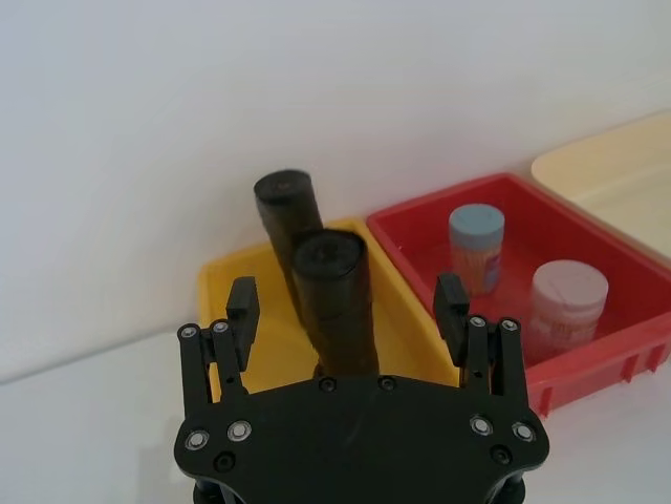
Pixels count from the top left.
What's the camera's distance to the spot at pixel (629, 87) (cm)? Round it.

48 cm

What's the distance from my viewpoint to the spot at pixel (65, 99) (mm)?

322 mm

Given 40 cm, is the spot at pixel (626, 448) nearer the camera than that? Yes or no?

yes

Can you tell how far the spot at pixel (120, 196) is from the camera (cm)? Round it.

37 cm

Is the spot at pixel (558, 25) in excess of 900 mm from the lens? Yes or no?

no

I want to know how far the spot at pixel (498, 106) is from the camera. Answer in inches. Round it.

17 in

